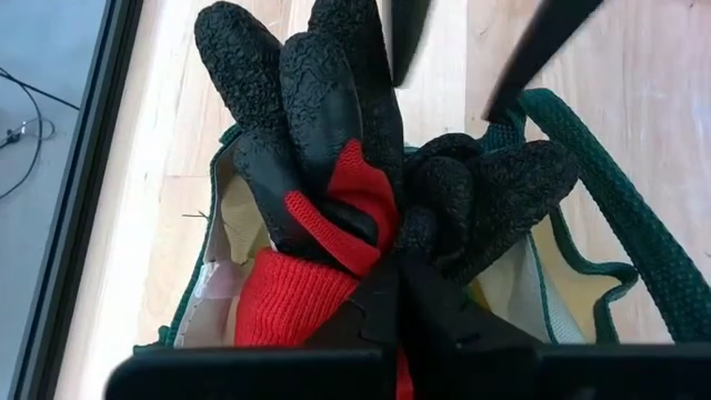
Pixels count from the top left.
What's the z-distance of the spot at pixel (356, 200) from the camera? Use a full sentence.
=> The spot at pixel (356, 200) is at a depth of 104 millimeters.
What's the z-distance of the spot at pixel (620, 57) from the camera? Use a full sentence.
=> The spot at pixel (620, 57) is at a depth of 212 millimeters.
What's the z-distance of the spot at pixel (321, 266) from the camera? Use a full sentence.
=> The spot at pixel (321, 266) is at a depth of 97 millimeters.
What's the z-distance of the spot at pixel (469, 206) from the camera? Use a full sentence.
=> The spot at pixel (469, 206) is at a depth of 111 millimeters.
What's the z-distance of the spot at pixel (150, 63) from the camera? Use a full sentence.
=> The spot at pixel (150, 63) is at a depth of 301 millimeters.
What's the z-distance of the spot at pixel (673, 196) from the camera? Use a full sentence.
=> The spot at pixel (673, 196) is at a depth of 195 millimeters.
